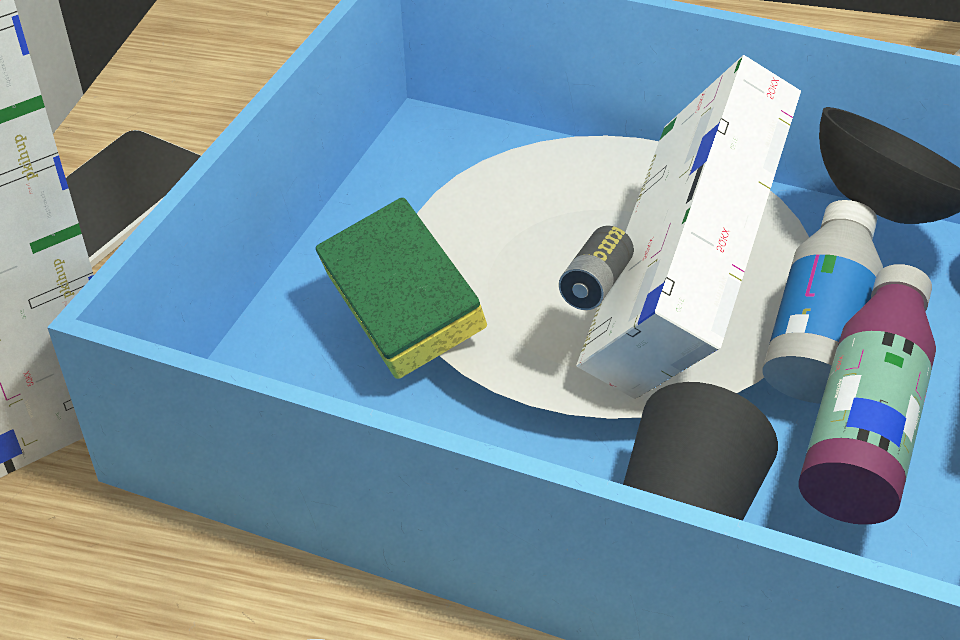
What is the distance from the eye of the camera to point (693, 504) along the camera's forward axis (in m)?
0.673

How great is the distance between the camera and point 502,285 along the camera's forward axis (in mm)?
875

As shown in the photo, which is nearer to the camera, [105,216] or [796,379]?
[796,379]

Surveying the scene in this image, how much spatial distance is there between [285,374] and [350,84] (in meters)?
0.216

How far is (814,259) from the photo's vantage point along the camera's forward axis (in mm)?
777

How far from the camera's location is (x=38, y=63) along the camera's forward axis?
4.250ft

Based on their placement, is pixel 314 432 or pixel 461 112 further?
pixel 461 112

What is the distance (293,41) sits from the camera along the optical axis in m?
1.091

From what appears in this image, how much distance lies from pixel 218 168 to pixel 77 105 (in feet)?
0.966

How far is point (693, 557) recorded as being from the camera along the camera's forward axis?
0.613 m

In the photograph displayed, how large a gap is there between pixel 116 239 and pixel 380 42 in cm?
22.3

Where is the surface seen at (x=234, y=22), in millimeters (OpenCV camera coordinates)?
(-195, -237, 1112)

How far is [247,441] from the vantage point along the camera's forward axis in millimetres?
691

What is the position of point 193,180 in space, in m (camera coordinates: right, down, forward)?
(-0.159, -0.077, 0.775)

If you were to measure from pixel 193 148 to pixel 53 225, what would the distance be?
0.990 feet

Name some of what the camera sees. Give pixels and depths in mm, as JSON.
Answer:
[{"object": "box", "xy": [692, 231], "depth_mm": 730}, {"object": "bottle", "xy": [822, 299], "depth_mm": 761}]

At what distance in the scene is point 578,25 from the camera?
927 millimetres

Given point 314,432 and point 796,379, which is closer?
point 314,432
